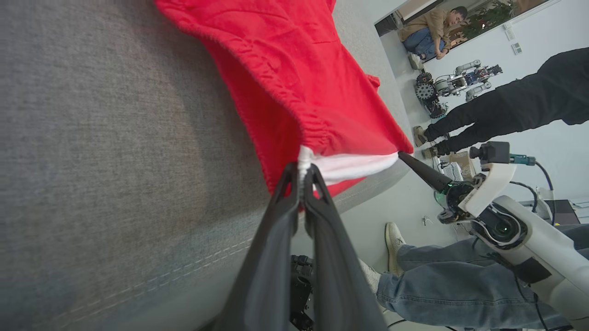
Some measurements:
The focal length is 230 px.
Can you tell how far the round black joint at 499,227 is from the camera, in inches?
10.5 inches

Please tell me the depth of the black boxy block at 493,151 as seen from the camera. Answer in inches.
10.8 inches

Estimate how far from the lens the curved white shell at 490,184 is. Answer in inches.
10.0 inches

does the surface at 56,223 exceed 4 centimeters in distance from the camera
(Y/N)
Y

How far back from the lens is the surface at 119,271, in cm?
10.0 centimeters

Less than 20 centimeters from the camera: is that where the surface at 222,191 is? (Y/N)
Y

